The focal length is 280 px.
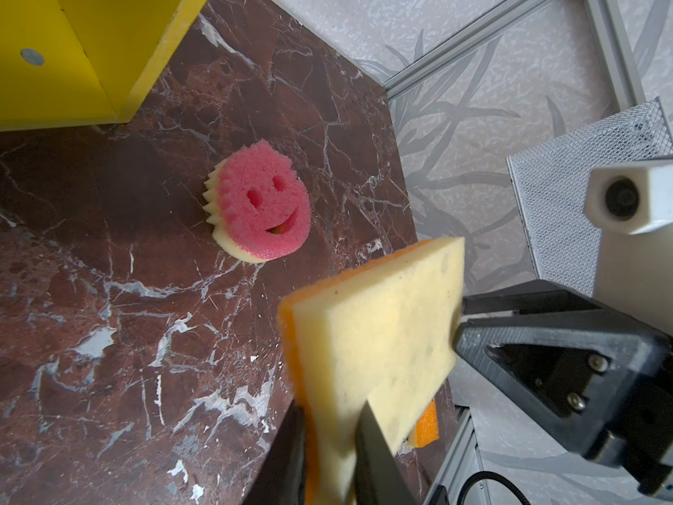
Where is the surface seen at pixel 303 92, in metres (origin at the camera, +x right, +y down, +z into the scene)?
(-0.048, -0.213, 0.401)

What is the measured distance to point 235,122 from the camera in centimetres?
29.7

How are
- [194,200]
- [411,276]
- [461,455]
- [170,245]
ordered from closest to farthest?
[411,276], [170,245], [194,200], [461,455]

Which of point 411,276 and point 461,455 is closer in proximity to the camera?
point 411,276

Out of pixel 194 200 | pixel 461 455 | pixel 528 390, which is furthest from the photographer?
pixel 461 455

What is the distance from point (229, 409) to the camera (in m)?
0.235

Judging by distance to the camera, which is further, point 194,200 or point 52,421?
point 194,200

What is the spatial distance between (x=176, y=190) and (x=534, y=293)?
27.2cm

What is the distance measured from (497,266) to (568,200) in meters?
0.165

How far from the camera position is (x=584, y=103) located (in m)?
0.507

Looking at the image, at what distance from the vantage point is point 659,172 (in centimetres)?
13.2

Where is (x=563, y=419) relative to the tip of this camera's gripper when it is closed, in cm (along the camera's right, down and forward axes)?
(11.5, 2.6, 4.9)

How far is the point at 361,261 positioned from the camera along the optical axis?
1.422ft

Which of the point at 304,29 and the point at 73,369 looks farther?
the point at 304,29

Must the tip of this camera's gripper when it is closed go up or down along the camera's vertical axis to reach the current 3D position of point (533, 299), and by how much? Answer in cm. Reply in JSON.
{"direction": "up", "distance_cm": 2.4}

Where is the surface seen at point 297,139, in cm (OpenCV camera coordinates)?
(-5.2, -14.0, 37.1)

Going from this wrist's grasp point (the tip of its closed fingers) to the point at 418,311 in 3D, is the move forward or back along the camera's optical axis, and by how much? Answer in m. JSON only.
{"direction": "forward", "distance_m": 0.025}

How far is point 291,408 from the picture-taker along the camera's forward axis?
3.20 inches

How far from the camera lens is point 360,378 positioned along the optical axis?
3.41 inches

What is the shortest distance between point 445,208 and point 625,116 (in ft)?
1.005

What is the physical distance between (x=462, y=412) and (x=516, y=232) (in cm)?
38.9

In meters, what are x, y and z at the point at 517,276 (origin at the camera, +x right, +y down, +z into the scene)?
(0.369, 0.046, 0.587)

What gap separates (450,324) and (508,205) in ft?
1.754

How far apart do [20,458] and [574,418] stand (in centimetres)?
28.4

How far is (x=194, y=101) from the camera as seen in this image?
0.865 ft

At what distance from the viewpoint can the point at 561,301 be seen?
0.575ft

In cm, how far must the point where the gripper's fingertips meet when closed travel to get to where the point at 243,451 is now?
19.3
